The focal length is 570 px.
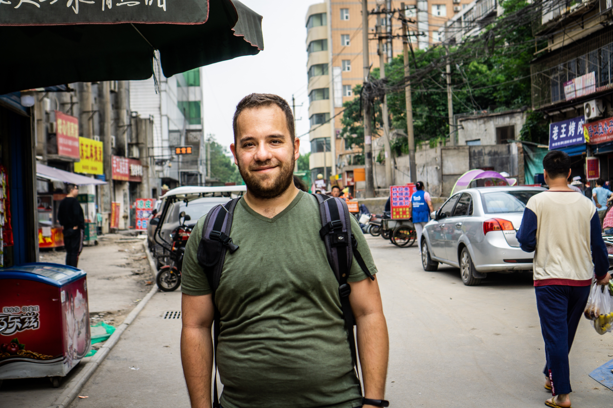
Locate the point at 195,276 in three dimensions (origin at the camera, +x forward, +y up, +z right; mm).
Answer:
(2203, -279, -424)

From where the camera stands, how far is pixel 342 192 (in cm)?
1983

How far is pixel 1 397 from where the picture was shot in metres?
5.04

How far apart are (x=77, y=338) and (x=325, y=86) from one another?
7305 cm

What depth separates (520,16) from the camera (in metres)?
18.6

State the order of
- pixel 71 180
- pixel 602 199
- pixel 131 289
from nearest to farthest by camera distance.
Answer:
pixel 131 289
pixel 602 199
pixel 71 180

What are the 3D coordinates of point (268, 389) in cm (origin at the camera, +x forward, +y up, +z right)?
(205, -66, -14)

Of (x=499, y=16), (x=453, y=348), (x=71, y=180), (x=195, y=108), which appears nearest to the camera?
(x=453, y=348)

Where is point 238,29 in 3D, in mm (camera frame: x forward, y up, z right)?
(3748, 1137, -445)

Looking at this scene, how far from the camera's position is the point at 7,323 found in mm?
5090

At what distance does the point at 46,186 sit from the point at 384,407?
24.5 meters

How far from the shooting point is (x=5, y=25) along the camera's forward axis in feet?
9.81

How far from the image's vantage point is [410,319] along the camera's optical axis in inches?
303

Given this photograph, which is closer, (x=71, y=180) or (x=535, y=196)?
(x=535, y=196)

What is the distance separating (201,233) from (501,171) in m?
31.8

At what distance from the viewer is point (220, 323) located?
7.34 feet

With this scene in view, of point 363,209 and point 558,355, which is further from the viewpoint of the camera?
point 363,209

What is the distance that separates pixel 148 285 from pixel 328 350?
11.6 m

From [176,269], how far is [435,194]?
23454mm

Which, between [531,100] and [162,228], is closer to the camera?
[162,228]

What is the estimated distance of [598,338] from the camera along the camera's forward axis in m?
6.41

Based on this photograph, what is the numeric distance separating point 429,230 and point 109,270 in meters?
8.66

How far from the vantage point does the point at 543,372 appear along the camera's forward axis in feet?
16.6
